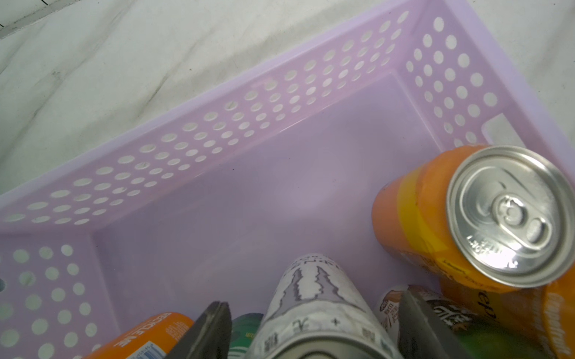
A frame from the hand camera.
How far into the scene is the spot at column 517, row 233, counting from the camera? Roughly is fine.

95 mm.

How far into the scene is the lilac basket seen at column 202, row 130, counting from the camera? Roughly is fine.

167 mm.

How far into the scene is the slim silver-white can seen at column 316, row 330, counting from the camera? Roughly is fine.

71 mm.

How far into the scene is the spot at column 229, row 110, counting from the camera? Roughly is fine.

162 mm.

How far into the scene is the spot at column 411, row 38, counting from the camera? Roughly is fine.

182 mm.

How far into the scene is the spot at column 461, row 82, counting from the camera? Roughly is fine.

163 mm.

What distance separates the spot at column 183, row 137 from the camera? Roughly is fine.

165 mm.

